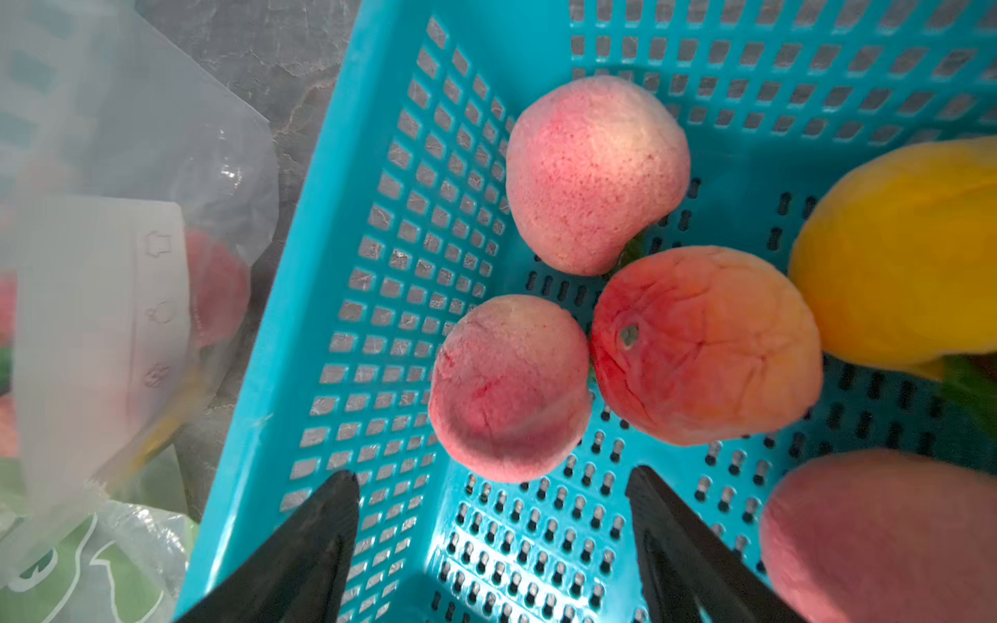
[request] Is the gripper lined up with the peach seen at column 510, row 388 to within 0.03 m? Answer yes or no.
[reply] Yes
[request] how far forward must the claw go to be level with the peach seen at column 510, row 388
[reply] 0.028 m
